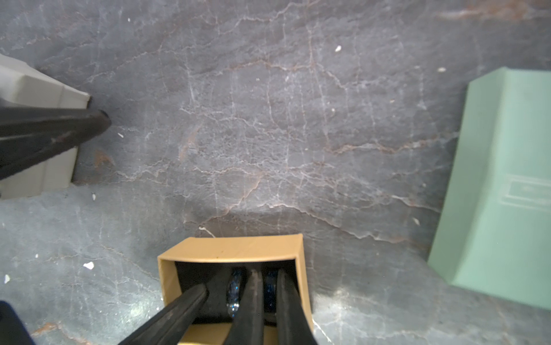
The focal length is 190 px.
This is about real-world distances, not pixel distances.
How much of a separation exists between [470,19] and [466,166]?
59 mm

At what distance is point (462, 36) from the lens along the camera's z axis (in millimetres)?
84

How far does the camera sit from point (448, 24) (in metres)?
0.09

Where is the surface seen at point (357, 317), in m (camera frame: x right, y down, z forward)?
(0.047, 0.074, 0.105)

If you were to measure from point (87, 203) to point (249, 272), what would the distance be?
0.469ft

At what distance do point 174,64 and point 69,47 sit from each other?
96mm

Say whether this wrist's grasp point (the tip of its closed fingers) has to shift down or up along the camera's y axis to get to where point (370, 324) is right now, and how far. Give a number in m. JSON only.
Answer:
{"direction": "down", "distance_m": 0.026}

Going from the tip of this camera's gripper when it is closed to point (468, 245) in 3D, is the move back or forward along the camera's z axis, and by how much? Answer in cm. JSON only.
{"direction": "back", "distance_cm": 2.0}

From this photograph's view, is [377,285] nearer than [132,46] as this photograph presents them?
Yes

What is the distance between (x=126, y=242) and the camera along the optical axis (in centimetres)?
14.4

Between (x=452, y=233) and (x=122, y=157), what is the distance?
0.643 ft

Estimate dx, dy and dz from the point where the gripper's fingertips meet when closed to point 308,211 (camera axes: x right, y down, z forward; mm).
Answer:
(21, -30, 12)

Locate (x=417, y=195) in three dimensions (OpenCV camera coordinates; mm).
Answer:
(72, 11, 93)

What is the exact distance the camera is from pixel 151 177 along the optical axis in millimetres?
133

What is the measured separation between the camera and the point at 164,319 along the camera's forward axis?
9.0 cm

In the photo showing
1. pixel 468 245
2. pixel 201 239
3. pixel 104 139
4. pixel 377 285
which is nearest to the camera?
pixel 468 245

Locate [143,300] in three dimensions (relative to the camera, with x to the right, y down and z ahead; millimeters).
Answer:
(-95, 90, 144)

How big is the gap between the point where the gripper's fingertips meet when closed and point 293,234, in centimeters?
2.6

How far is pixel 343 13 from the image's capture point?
0.10m

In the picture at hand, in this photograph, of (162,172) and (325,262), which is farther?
(162,172)

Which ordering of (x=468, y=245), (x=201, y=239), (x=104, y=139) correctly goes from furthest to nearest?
(x=104, y=139)
(x=201, y=239)
(x=468, y=245)

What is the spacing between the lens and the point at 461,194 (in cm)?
8.2

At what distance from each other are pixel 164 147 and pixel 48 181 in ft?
0.30

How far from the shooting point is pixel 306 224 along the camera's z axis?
108 millimetres

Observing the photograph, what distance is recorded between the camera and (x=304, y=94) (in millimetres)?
103

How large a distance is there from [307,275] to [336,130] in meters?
0.08
